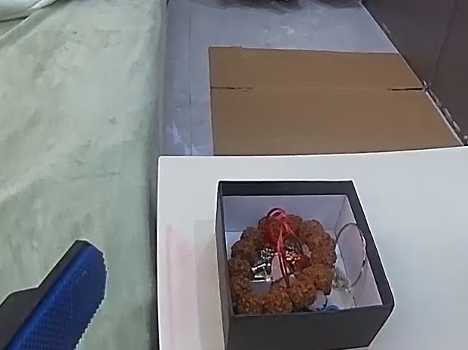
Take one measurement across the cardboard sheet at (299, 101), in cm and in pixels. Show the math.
Physical size ≈ 68.3 cm
Edge pixels: (211, 101), (431, 101)
Size in the image = 431 - 211 = 220 px
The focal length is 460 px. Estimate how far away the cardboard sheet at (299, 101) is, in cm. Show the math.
Depth = focal length * physical size / size in the image = 460 * 68.3 / 220 = 142.8 cm
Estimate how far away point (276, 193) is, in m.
0.354
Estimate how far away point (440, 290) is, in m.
0.350
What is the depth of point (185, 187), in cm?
40.8
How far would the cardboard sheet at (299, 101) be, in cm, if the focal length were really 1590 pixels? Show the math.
Depth = focal length * physical size / size in the image = 1590 * 68.3 / 220 = 493.6 cm
